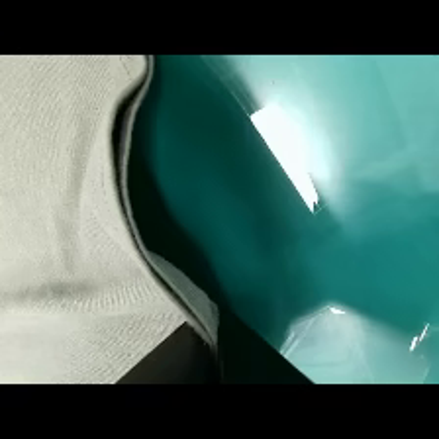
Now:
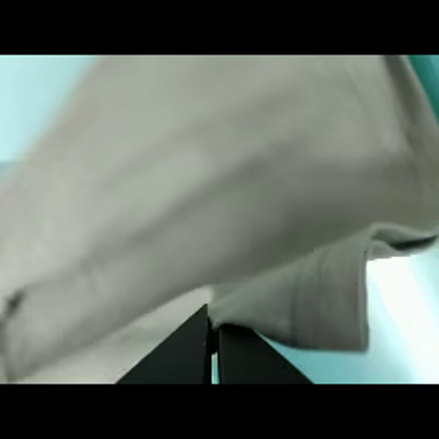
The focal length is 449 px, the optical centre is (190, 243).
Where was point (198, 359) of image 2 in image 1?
on the gripper
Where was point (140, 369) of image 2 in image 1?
on the gripper
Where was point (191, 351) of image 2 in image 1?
on the gripper
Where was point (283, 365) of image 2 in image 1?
on the gripper
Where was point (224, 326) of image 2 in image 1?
on the gripper
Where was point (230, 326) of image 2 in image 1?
on the gripper
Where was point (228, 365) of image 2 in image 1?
on the gripper
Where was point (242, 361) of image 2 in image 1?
on the gripper
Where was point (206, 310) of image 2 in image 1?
on the gripper
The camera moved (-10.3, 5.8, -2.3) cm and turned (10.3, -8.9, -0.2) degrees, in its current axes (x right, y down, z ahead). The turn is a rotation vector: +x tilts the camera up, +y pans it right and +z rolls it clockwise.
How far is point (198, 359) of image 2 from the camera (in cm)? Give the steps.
In image 1: it moves with the camera, so can't triangulate
Estimated depth ≈ 12.3 cm
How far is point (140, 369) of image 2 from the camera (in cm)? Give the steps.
In image 1: it moves with the camera, so can't triangulate
Estimated depth ≈ 11.3 cm
